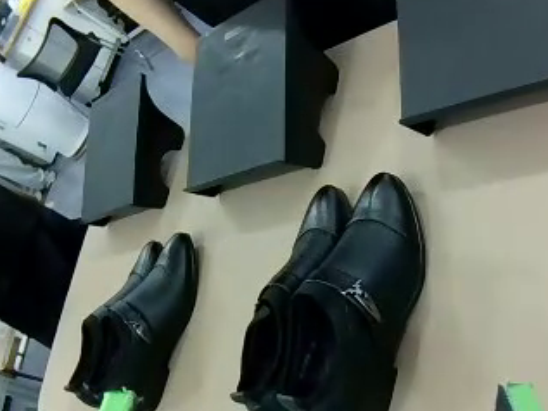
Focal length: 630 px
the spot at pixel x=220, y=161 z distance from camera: 85 cm
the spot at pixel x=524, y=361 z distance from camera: 48 cm
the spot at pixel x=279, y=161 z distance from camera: 76 cm
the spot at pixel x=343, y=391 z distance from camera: 52 cm
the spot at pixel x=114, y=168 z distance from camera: 110 cm
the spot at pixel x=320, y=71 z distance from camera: 82 cm
